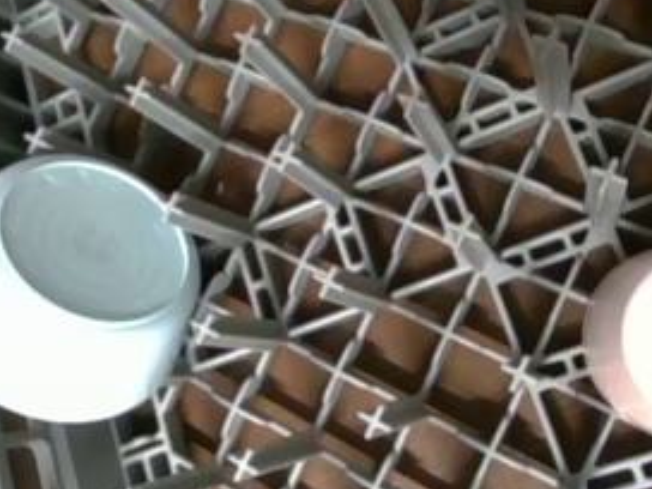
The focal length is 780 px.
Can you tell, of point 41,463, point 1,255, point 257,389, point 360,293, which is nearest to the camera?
point 1,255

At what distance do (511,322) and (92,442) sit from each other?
206mm

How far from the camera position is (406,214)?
1.208ft

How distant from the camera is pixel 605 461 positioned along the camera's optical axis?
328 mm

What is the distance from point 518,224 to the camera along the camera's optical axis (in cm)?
35.5

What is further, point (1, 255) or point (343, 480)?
point (343, 480)

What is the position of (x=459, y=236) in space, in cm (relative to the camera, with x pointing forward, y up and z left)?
(33.8, 0.4, -5.8)

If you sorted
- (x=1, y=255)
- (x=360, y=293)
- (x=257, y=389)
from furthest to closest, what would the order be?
(x=257, y=389), (x=360, y=293), (x=1, y=255)

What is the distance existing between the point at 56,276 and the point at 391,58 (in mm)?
193

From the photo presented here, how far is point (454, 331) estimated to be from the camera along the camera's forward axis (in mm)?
351

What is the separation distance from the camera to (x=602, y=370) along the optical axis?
0.896ft

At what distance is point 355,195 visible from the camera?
14.73 inches

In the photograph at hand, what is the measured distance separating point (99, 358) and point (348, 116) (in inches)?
6.53

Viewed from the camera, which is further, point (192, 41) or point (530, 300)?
point (192, 41)

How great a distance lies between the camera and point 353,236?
37.2cm

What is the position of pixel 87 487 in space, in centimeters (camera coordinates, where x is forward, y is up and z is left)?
(36.0, -11.3, 11.0)

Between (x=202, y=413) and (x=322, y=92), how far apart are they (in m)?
0.17

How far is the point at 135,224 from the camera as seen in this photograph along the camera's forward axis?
0.33 meters

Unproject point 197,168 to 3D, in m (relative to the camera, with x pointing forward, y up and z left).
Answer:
(0.407, 0.040, 0.067)

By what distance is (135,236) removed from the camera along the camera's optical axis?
0.33m

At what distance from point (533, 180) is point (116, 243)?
0.18 meters

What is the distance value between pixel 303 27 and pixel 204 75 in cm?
5.9
